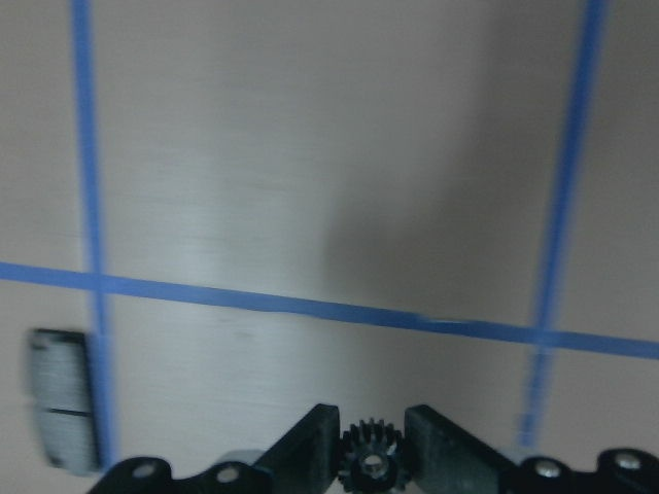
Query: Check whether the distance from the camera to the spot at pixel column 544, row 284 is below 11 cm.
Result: no
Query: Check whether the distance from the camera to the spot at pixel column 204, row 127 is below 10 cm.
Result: no
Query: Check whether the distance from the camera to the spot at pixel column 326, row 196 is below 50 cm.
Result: yes
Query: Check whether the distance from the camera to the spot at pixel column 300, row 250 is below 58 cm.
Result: yes
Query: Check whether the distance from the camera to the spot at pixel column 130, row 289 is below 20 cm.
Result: no
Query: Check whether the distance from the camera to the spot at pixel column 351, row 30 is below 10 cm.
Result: no
